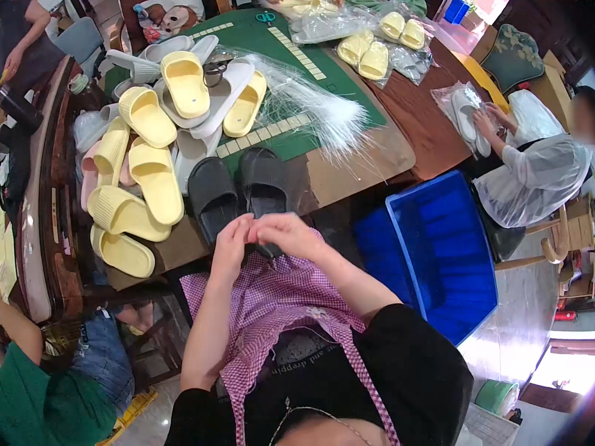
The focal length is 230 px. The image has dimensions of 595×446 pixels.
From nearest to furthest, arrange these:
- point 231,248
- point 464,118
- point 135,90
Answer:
point 231,248 < point 135,90 < point 464,118

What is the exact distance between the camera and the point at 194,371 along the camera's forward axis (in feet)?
0.979

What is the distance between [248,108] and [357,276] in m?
0.509

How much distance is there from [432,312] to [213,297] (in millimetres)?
1109

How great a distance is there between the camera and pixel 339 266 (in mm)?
377

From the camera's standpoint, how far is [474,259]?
782 millimetres

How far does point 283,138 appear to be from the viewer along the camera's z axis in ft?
1.891

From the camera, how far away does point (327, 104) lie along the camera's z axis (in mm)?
595

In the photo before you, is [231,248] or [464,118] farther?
[464,118]

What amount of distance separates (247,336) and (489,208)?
963 millimetres

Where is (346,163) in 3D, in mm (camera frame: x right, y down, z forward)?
(132, -158, 586)

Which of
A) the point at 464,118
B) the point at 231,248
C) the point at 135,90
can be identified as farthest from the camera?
the point at 464,118

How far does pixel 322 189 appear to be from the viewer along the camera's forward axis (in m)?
0.572

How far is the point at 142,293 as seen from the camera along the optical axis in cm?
90.7

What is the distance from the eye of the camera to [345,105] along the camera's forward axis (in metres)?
0.600

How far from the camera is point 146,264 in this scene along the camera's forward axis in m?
0.465

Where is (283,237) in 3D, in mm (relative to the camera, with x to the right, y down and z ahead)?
(-22, 23, 361)

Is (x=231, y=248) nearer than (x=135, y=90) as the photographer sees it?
Yes

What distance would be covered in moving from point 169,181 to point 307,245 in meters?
0.359

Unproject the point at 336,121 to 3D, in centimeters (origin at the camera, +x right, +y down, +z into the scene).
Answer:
(11.3, -28.6, 59.2)

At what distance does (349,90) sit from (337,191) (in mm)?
373

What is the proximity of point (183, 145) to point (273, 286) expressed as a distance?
1.451 feet
